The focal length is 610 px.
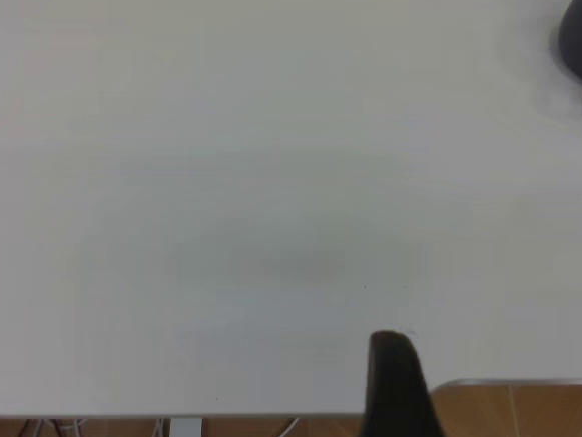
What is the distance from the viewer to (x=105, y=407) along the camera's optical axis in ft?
1.48

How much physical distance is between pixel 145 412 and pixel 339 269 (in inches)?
7.26

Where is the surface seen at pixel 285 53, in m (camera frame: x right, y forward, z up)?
(-0.005, 0.596, 0.159)

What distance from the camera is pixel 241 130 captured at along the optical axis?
55.8 cm

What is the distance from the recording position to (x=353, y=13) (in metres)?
0.62

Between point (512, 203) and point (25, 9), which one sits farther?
point (25, 9)

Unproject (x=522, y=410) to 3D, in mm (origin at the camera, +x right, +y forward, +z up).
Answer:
(466, 1243, -388)

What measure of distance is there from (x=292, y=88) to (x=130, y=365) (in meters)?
0.29

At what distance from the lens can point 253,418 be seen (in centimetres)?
45.7

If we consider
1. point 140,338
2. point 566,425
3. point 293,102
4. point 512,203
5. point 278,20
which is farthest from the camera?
point 566,425

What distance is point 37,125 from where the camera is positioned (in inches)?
22.02

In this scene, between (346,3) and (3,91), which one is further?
(346,3)

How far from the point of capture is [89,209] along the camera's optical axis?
0.52m

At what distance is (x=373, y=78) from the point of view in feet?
1.91

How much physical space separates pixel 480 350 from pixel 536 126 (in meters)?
0.22

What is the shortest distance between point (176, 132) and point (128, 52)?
10.5 cm

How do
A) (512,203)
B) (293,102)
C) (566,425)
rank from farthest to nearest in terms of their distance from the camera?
(566,425), (293,102), (512,203)

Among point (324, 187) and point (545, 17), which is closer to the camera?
point (324, 187)

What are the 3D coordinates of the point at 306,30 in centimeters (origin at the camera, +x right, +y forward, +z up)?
(1.5, 60.8, 18.4)

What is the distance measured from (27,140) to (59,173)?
0.05 metres

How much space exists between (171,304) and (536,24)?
44.0cm

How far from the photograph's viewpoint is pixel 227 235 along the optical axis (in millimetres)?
512

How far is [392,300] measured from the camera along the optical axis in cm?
48.7
